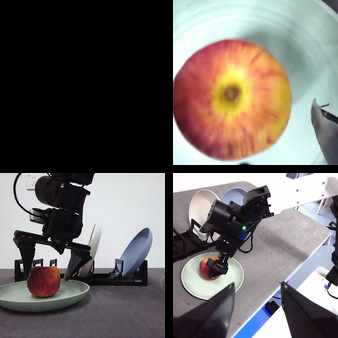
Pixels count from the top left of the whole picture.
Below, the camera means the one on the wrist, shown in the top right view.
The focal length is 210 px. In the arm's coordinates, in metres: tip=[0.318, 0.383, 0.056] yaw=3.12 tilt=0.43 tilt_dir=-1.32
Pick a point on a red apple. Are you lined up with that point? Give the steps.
Red apple: pixel (231, 99)
Where the gripper would land: (241, 110)
Offset right in the picture ≈ -0.002 m
Offset up in the picture ≈ 0.010 m
Picture right, in the arm's axes = (cos(yaw), sin(yaw)) = (cos(3.12), sin(3.12)) = (-1.000, 0.022)
Picture up, in the arm's axes = (-sin(yaw), cos(yaw)) = (-0.022, -1.000)
Move = offset right × picture right + offset up × picture up = -0.002 × (-1.000, 0.022) + 0.010 × (-0.022, -1.000) = (0.002, -0.010) m
Target = tip + move = (0.318, 0.383) + (0.002, -0.010) = (0.320, 0.373) m
Distance to move = √(0.002² + (-0.010)²) = 0.010 m
Lined up (within 0.02 m)? 0.010 < 0.02, so yes
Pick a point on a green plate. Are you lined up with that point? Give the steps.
Green plate: pixel (229, 7)
Where the gripper would land: (241, 110)
Offset right in the picture ≈ -0.015 m
Offset up in the picture ≈ 0.079 m
Picture right, in the arm's axes = (cos(yaw), sin(yaw)) = (cos(3.12), sin(3.12)) = (-1.000, 0.022)
Picture up, in the arm's axes = (-sin(yaw), cos(yaw)) = (-0.022, -1.000)
Move = offset right × picture right + offset up × picture up = -0.015 × (-1.000, 0.022) + 0.079 × (-0.022, -1.000) = (0.013, -0.079) m
Target = tip + move = (0.318, 0.383) + (0.013, -0.079) = (0.331, 0.304) m
Distance to move = √(0.013² + (-0.079)²) = 0.080 m
Lined up (within 0.02 m)? 0.080 ≥ 0.02, so no
